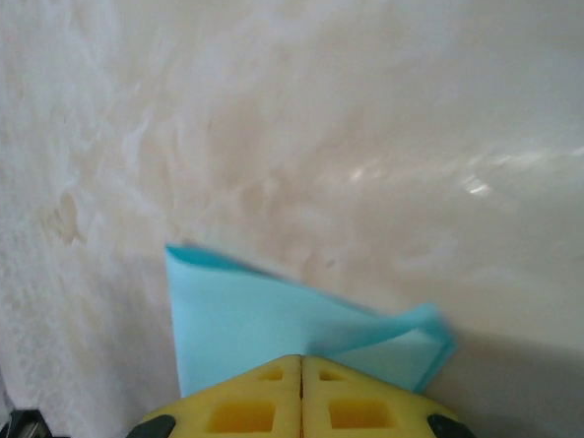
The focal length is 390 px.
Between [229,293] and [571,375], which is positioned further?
[229,293]

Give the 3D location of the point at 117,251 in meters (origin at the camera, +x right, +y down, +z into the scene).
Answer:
(-0.074, 0.014, 0.165)

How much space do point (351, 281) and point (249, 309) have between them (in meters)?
0.035

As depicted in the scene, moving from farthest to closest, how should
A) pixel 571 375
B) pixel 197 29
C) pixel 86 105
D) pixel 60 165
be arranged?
pixel 60 165, pixel 86 105, pixel 197 29, pixel 571 375

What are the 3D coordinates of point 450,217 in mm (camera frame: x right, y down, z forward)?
(26, 0, 62)

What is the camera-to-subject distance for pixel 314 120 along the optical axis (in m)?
0.078

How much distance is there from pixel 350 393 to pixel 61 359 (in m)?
0.292

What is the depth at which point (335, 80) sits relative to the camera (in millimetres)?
73

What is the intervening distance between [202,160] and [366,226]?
0.179 ft

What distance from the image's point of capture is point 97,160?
16.1cm

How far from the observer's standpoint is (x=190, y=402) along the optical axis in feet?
0.224

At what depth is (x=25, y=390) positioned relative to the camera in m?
0.466

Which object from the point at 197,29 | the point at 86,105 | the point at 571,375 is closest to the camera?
the point at 571,375

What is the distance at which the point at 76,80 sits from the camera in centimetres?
15.9

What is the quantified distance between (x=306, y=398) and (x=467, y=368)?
29mm

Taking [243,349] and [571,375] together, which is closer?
[571,375]

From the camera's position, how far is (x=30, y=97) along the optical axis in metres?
0.207

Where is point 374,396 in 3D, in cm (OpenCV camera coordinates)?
(1.5, 3.3, 7.0)

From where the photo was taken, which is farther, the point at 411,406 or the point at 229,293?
the point at 229,293

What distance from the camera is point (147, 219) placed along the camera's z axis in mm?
139

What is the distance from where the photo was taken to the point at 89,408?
0.260 metres

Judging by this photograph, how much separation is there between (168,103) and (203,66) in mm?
21

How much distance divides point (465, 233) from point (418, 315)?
0.72 inches
